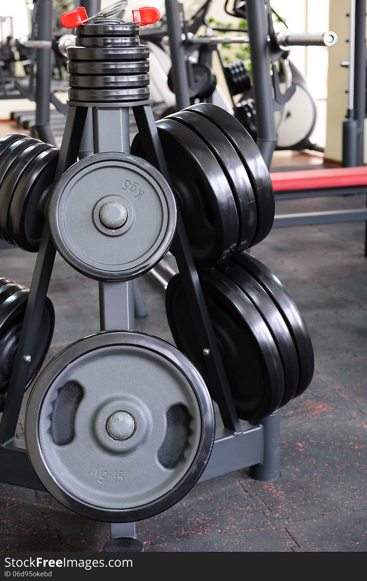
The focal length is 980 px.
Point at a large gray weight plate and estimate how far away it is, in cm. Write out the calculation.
Position in the image: (119, 427)
Endpoints: (70, 507), (169, 345)
Size in the image = sqrt((169 - 70)^2 + (507 - 345)^2) = 190 px
Actual size ≈ 35.0 cm
Depth = focal length * actual size / size in the image = 980 * 35.0 / 190 = 180.5 cm
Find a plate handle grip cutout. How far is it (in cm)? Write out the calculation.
Position in the image: (65, 413)
Endpoints: (58, 445), (72, 381)
Size in the image = sqrt((72 - 58)^2 + (445 - 381)^2) = 66 px
Actual size ≈ 12.2 cm
Depth = focal length * actual size / size in the image = 980 * 12.2 / 66 = 181.2 cm
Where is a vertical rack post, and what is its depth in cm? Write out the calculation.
Position in the image: (115, 291)
Endpoints: (109, 108), (124, 536)
Size in the image = sqrt((124 - 109)^2 + (536 - 108)^2) = 428 px
Actual size ≈ 79.6 cm
Depth = focal length * actual size / size in the image = 980 * 79.6 / 428 = 182.3 cm
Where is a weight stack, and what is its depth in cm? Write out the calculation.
Position in the image: (108, 64)
Endpoints: (67, 62), (149, 66)
Size in the image = sqrt((149 - 67)^2 + (66 - 62)^2) = 82 px
Actual size ≈ 15.0 cm
Depth = focal length * actual size / size in the image = 980 * 15.0 / 82 = 179.3 cm
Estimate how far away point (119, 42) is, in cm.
179.4
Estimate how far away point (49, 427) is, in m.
1.812
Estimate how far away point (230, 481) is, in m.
2.243
